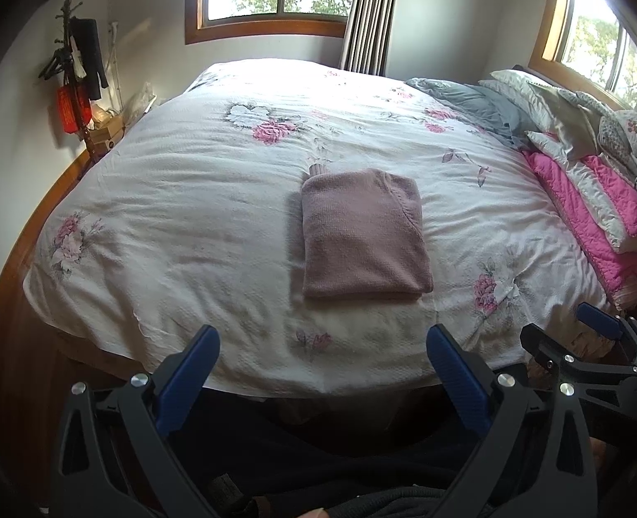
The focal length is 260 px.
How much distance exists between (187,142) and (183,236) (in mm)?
303

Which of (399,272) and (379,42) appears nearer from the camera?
(399,272)

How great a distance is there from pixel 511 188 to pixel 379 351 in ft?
2.232

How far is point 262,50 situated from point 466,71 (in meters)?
1.774

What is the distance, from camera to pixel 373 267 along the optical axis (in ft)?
1.281

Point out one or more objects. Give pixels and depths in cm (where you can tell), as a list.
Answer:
- floral white bedspread (177, 202): 42.2 cm
- pink quilt (571, 205)
- grey blanket (475, 102): 94.9 cm
- cardboard box (107, 131)
- dusty-pink knit garment (363, 235): 40.5 cm

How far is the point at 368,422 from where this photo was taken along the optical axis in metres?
0.604

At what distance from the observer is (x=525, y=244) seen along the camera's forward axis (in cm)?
48.6

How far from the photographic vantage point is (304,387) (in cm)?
35.3

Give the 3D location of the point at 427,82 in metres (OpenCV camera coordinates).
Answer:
(0.609, -0.997, 1.091)

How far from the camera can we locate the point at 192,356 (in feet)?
0.298

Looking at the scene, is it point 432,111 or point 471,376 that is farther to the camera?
point 432,111

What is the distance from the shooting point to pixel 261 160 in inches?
20.64

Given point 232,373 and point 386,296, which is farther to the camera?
point 386,296

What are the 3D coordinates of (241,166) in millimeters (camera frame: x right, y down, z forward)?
(-164, -196, 499)

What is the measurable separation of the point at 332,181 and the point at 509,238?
0.454 m

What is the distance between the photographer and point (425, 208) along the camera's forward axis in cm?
51.0

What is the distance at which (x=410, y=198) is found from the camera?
1.504 ft
